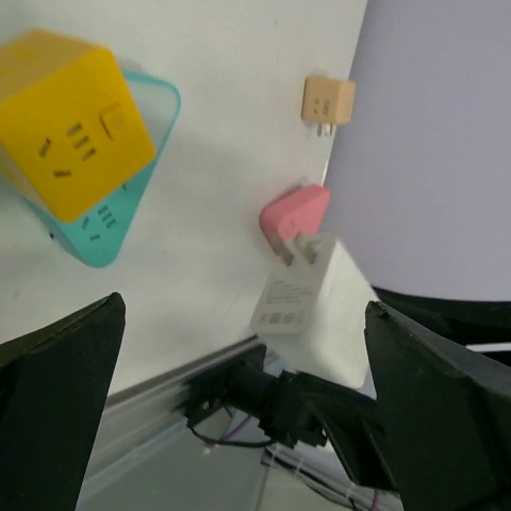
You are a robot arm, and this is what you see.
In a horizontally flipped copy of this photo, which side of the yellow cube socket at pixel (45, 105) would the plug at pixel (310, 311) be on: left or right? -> left
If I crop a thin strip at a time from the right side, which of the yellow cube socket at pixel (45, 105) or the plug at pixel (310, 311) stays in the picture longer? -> the yellow cube socket
